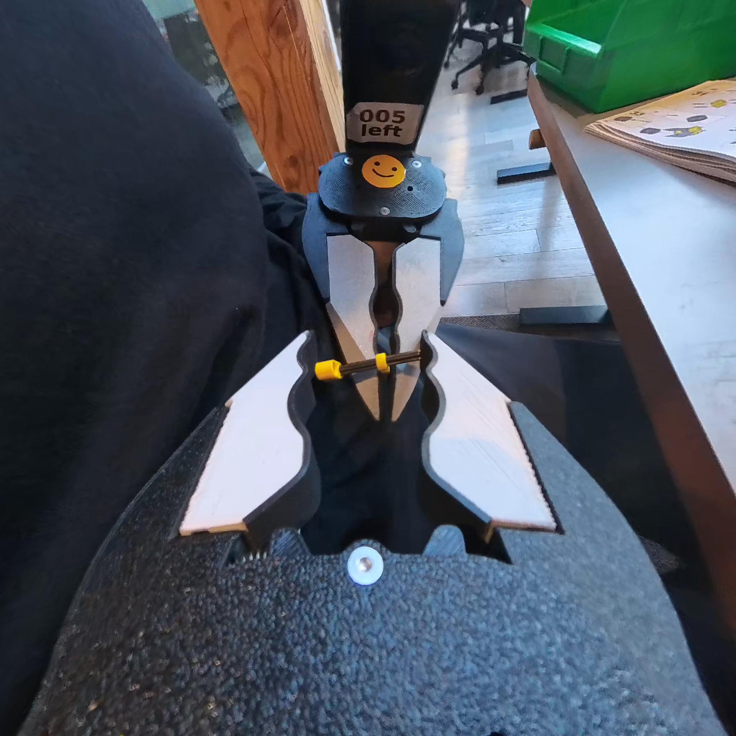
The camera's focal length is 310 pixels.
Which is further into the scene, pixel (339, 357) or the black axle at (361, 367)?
Pixel (339, 357).
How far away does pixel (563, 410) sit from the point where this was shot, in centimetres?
27.7 centimetres.
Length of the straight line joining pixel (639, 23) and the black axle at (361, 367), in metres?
0.399 metres.
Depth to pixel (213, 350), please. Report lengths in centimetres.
13.2 centimetres.
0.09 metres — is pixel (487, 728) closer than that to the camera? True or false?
True.
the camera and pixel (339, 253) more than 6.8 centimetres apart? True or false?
True.
